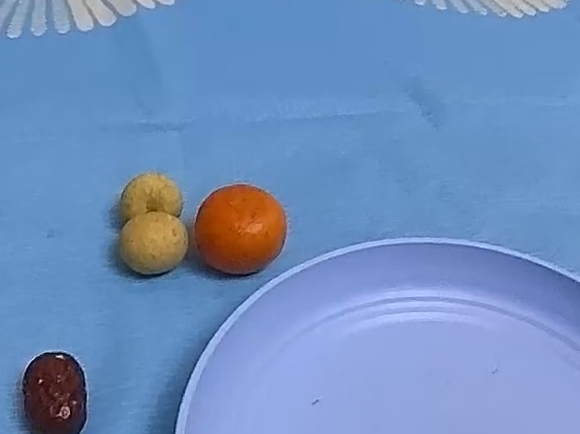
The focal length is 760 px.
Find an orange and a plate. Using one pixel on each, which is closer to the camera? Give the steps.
Orange: pixel (242, 228), depth ~ 30.5 cm
Plate: pixel (388, 374), depth ~ 27.6 cm
Comparison: 27.6 < 30.5
Closer: plate
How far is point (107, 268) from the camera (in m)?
0.319
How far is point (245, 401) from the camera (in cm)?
26.0
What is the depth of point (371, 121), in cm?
38.9
